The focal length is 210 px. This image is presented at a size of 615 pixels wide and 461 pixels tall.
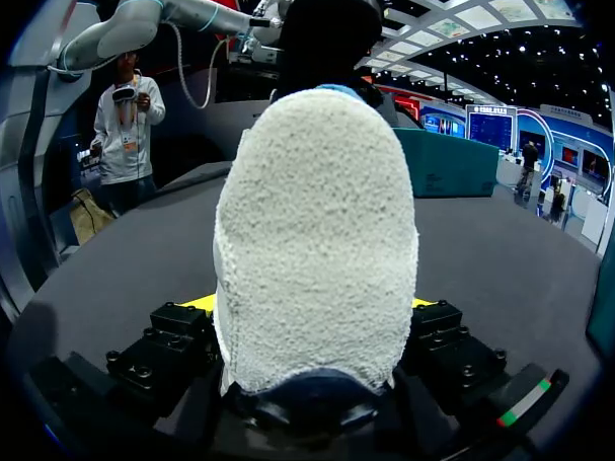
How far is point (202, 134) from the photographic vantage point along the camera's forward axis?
86.34 inches

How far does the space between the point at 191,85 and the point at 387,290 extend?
2949 mm

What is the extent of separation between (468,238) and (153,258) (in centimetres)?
40.6

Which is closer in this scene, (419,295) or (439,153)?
(419,295)

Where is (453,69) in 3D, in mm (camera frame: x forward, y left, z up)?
(4026, -4549, 4847)

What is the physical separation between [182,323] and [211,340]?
0.053 ft

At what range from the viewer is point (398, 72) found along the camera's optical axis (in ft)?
15.952

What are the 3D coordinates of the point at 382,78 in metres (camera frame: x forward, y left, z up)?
(4.986, -2.278, 4.517)

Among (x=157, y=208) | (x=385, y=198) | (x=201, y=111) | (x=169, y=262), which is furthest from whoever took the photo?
(x=201, y=111)

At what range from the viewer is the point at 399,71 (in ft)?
15.894

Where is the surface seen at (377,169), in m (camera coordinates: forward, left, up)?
(0.053, -0.019, 0.016)

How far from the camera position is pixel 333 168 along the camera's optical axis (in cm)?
5.2

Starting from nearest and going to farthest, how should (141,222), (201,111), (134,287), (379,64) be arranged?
(134,287) → (141,222) → (201,111) → (379,64)

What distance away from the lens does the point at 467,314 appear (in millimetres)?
129

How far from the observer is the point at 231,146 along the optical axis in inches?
91.07

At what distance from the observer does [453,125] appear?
4832 mm

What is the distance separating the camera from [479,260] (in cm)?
19.2

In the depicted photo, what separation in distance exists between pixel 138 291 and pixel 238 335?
0.172 meters

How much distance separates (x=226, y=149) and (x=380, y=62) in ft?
18.660

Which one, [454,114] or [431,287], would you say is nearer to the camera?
[431,287]

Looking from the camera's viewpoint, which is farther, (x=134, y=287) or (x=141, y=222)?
(x=141, y=222)

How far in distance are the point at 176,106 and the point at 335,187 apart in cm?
293.9

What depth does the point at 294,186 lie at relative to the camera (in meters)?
0.052
